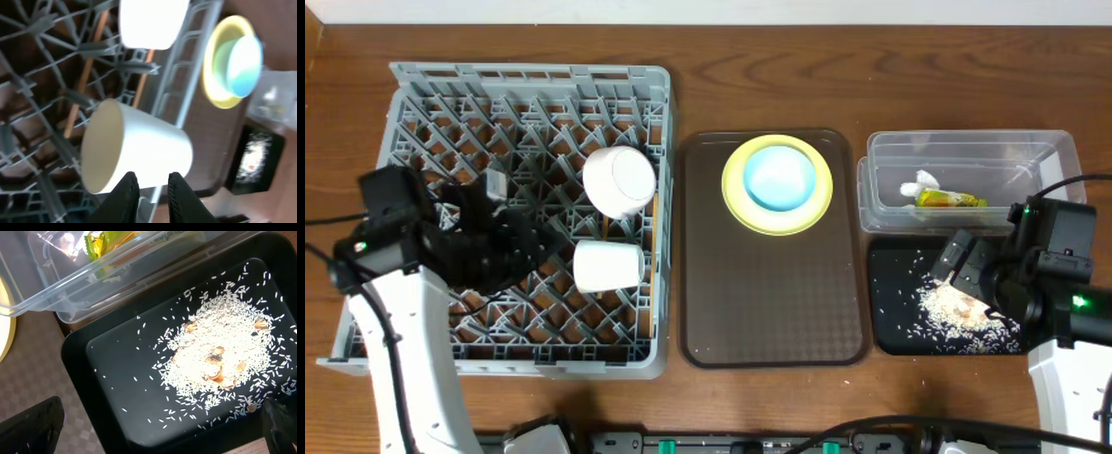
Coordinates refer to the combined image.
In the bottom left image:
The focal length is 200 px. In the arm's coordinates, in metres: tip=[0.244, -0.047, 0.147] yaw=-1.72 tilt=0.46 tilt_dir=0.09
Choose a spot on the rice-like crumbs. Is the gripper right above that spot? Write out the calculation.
Rice-like crumbs: at (223, 352)
Where the gripper would land: (175, 372)
Error right in the image ≈ 0.059 m
Error up in the image ≈ 0.026 m
Image right, in the arm's axes = (cos(yaw), sin(yaw)) = (cos(-1.72), sin(-1.72)) = (-0.149, -0.989)
Image up, in the arm's axes = (-sin(yaw), cos(yaw)) = (0.989, -0.149)
Move = error right × image right + error up × image up = 0.059 × (-0.149, -0.989) + 0.026 × (0.989, -0.149) = (0.017, -0.062) m
Target = tip + move = (0.244, -0.047) + (0.017, -0.062) = (0.261, -0.109) m
Length of the move = √(0.017² + (-0.062)²) = 0.064 m
Lined up (within 0.02 m)? 0.064 ≥ 0.02, so no
